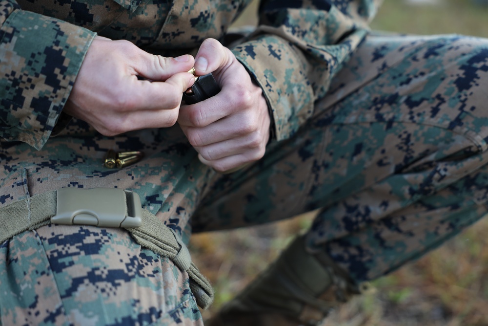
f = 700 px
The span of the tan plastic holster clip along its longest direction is 7.8 centimetres.
